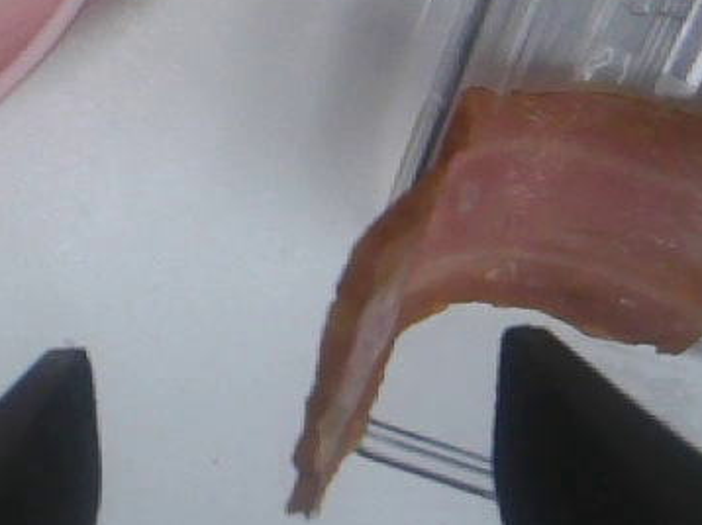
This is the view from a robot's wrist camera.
Test item: indicate whether the curled ham slice at pixel [593, 232] is located left or right of the gripper.
From what I can see, right.
What's the camera's distance to the curled ham slice at pixel [593, 232], in cm?
The curled ham slice at pixel [593, 232] sits about 17.9 cm away.
